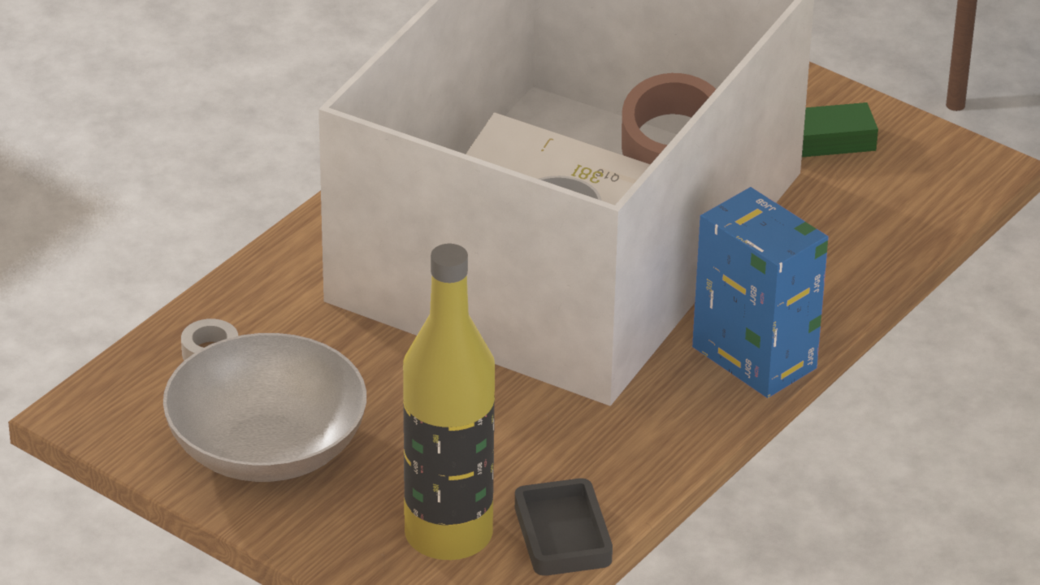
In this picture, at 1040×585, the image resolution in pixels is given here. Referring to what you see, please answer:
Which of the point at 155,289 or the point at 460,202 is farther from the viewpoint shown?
the point at 155,289

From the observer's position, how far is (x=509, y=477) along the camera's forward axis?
10.121ft

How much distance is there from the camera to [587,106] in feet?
11.522

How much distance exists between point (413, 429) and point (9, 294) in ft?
6.273

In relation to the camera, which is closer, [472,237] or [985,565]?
[472,237]

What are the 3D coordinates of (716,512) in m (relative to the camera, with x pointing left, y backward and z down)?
(-0.246, -4.422, 0.276)

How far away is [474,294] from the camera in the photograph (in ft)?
10.392

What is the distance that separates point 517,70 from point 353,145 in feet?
1.283

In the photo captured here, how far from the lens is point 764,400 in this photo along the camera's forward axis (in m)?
3.171

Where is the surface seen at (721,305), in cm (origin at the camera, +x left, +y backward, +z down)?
(-18.1, -316.5, 1.1)

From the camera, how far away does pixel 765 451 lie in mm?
4513

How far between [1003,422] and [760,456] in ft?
1.070

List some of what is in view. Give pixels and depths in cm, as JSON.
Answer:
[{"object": "bowl", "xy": [265, 405], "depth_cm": 314.6}, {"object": "tray", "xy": [563, 526], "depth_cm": 303.2}]

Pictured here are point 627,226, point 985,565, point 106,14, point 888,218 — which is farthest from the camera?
point 106,14

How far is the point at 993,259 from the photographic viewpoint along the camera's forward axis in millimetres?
4829

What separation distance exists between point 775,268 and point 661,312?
6.35 inches

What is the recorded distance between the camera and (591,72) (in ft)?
11.443

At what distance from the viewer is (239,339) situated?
314.3 centimetres
